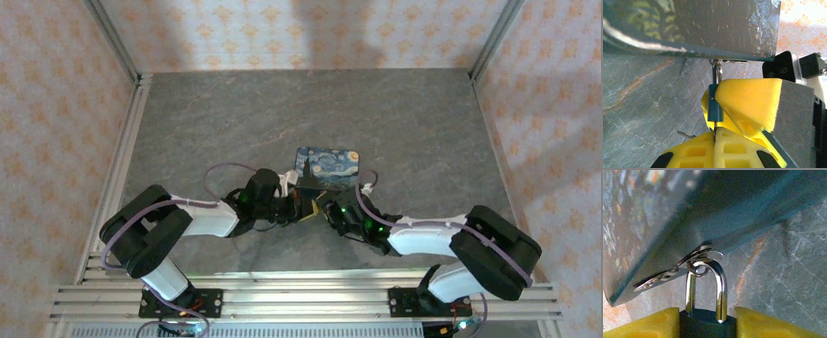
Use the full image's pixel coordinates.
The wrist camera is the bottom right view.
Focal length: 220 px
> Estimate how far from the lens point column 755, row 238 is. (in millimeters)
122
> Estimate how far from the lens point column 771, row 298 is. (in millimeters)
126
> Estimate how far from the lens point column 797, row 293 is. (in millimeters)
110
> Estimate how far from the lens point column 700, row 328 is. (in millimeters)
83
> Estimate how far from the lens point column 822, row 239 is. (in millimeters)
91
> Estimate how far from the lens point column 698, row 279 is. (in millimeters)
193
